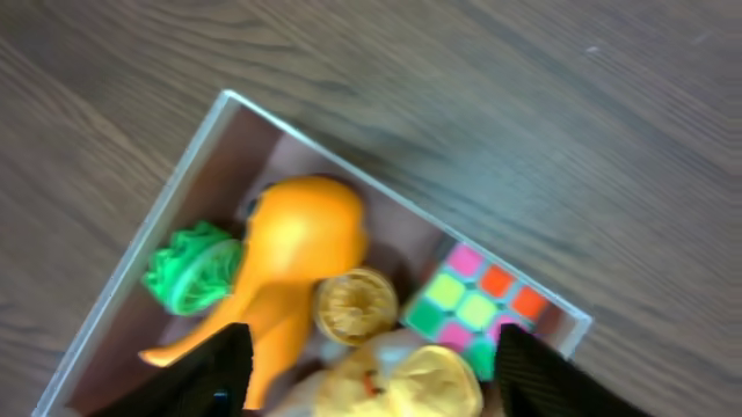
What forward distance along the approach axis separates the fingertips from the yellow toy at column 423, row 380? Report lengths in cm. The yellow toy at column 423, row 380: 6.5 cm.
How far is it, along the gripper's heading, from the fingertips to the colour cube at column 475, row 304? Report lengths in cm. About 8.5 cm.
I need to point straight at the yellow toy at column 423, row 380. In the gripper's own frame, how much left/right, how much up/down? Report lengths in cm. Move 2.8 cm right and 8.8 cm down.
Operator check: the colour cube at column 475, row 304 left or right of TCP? Right, as far as I can tell.
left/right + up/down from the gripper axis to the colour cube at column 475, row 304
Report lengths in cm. Shift 5.6 cm right and 5.6 cm down.
